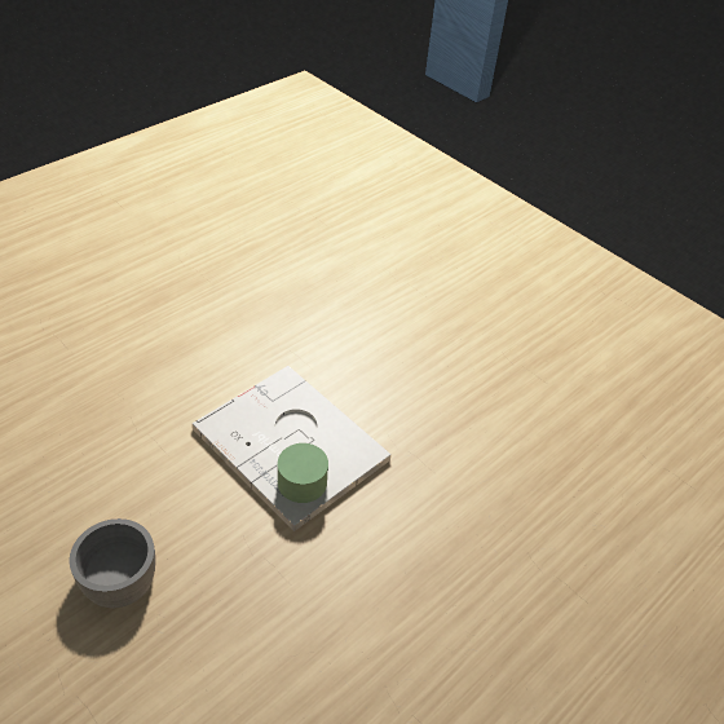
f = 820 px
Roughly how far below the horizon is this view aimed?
~46°

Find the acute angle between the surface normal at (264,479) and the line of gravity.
~0°

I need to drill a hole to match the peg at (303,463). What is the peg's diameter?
~4 cm

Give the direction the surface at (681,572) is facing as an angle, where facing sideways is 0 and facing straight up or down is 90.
~90°

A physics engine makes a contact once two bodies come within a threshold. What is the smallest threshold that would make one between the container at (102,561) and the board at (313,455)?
~9 cm

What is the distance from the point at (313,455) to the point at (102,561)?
~18 cm

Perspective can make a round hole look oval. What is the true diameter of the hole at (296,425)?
~4 cm

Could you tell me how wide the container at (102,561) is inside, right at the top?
~5 cm

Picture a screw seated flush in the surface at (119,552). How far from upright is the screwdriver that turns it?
~2°

